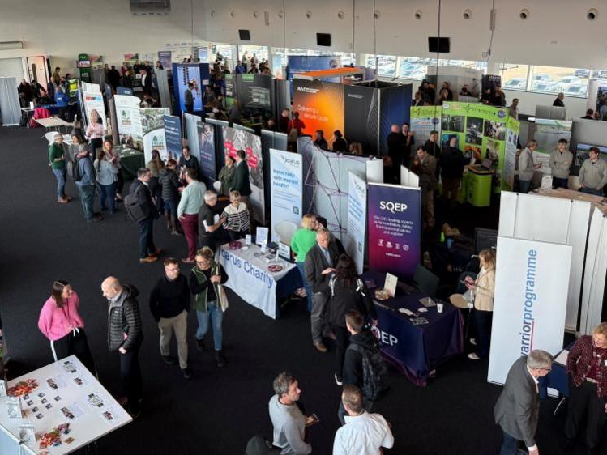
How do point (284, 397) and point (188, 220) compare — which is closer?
point (284, 397)

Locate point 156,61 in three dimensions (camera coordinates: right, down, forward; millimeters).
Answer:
(-6435, -7272, 26617)

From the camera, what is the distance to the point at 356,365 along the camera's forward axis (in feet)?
15.1

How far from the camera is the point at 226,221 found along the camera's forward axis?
295 inches

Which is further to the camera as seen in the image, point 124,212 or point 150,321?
point 124,212

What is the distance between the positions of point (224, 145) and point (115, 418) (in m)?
6.44

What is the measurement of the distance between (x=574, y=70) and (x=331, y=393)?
13764 mm

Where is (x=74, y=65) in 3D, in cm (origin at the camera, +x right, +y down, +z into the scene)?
(-926, -655, 2457)

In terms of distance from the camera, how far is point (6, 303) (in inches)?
300

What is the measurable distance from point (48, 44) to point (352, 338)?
23.0 m

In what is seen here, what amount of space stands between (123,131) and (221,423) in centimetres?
870

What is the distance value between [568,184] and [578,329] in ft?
13.9

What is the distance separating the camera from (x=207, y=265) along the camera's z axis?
560cm

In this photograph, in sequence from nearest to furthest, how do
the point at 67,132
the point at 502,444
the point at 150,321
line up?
the point at 502,444
the point at 150,321
the point at 67,132

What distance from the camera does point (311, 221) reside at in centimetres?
645

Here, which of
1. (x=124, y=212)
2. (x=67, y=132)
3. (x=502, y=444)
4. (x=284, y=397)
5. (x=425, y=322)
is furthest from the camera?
(x=67, y=132)

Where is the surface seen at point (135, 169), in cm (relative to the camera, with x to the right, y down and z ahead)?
(-334, -115, 1209)

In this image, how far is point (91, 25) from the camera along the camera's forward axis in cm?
2454

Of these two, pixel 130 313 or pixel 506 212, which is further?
pixel 506 212

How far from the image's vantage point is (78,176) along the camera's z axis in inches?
388

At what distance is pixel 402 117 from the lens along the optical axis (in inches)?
437

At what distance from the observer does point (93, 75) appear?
74.0ft

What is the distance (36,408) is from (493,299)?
396 centimetres
